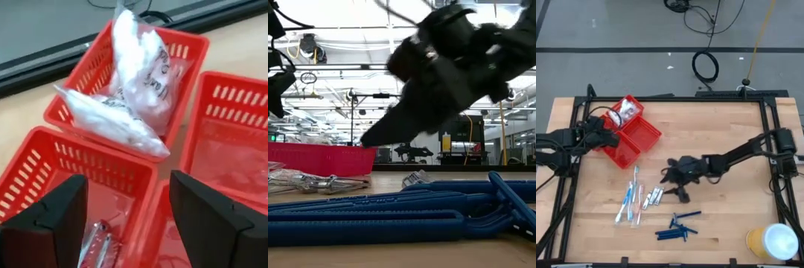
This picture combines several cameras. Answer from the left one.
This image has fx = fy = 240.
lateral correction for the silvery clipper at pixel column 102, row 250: Left
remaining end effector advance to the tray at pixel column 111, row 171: 4 in
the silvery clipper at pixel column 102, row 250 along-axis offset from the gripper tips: 2 in
